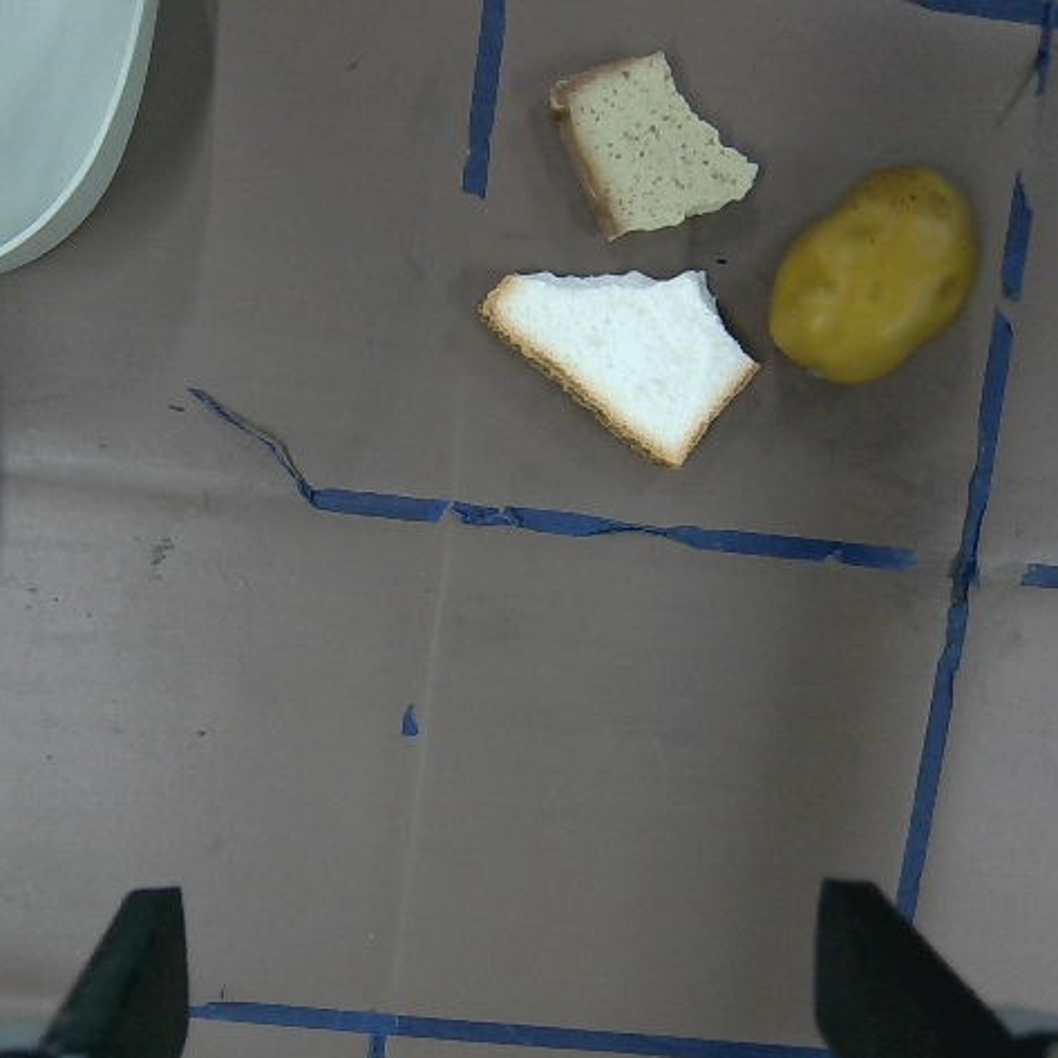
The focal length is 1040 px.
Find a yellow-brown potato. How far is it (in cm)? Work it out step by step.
Location: (873, 271)
Edge pixels: (824, 217), (930, 341)
Apparent size = sqrt((930 - 824)**2 + (341 - 217)**2) = 163 px
Physical size ~ 6.5 cm
Depth = focal length * physical size / apparent size = 1040 * 6.5 / 163 = 41.5 cm
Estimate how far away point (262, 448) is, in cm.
44.7
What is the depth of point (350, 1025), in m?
0.479
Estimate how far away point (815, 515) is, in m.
0.460
